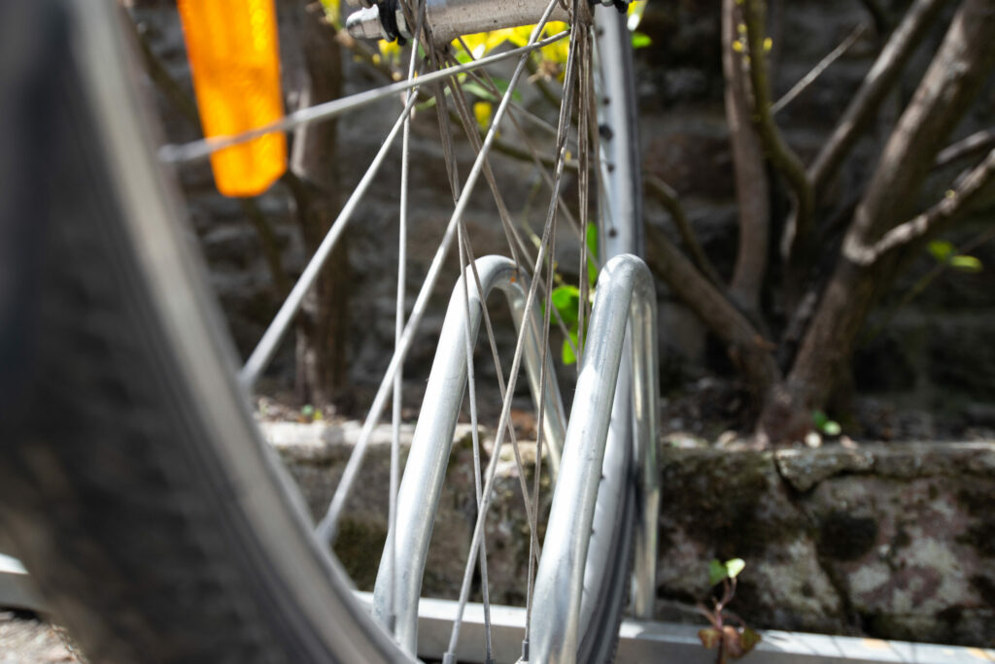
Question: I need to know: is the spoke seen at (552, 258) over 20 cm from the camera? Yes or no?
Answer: Yes.

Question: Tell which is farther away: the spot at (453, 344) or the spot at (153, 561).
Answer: That's the spot at (453, 344).

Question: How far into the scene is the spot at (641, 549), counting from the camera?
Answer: Its depth is about 56 cm.

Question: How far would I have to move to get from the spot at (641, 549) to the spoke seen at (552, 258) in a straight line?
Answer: ~20 cm

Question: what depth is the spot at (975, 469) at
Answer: Depth: 57 cm.

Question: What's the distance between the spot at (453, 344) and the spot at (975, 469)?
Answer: Straight line: 33 cm.

